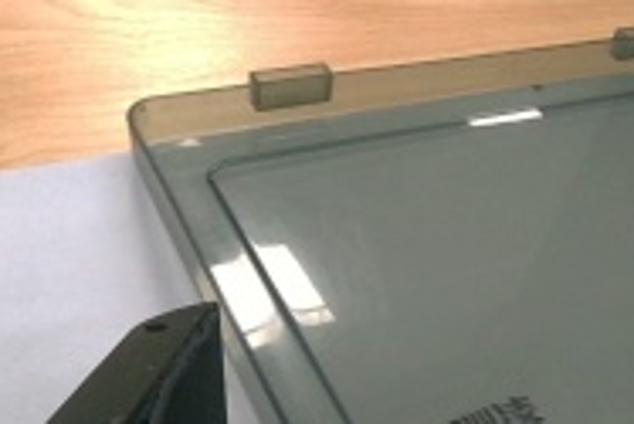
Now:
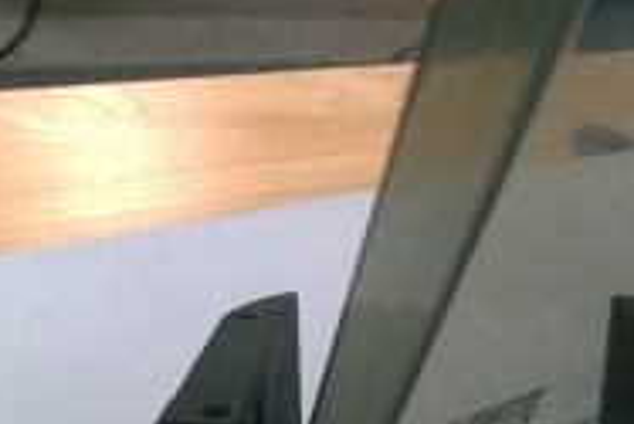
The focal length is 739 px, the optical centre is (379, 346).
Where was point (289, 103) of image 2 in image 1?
out of view
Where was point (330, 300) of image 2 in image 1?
hidden
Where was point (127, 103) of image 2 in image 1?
out of view
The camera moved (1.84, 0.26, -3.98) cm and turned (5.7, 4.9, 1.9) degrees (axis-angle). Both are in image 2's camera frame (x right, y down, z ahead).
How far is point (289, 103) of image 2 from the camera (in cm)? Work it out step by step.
In image 1: out of view, so can't triangulate
Estimated depth ≈ 31.6 cm
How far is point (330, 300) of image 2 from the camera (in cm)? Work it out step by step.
In image 1: hidden, so can't triangulate
Estimated depth ≈ 22.0 cm
